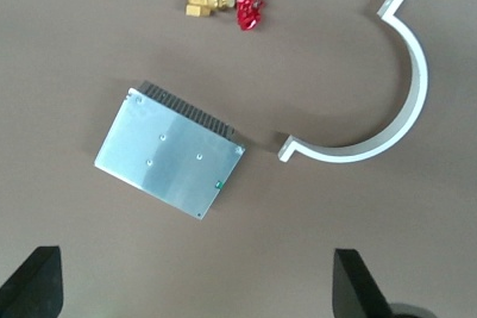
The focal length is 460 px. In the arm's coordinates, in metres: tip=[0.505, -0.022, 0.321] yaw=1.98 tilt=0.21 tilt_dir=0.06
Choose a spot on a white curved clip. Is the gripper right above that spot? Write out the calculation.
White curved clip: at (377, 144)
Going straight down, the gripper lands at: (239, 69)
Gap right in the image ≈ 0.142 m
Gap up in the image ≈ -0.075 m
Image right, in the arm's axes = (cos(yaw), sin(yaw)) = (cos(1.98), sin(1.98)) = (-0.398, 0.917)
Image up, in the arm's axes = (-sin(yaw), cos(yaw)) = (-0.917, -0.398)
Move = gap right * image right + gap up * image up = 0.142 * (-0.398, 0.917) + (-0.075) * (-0.917, -0.398) = (0.012, 0.160) m
Target = tip + move = (0.505, -0.022) + (0.012, 0.160) = (0.517, 0.138) m
Length of the move = sqrt(0.012^2 + 0.160^2) = 0.160 m
Lined up (within 0.02 m)? 0.160 >= 0.02, so no
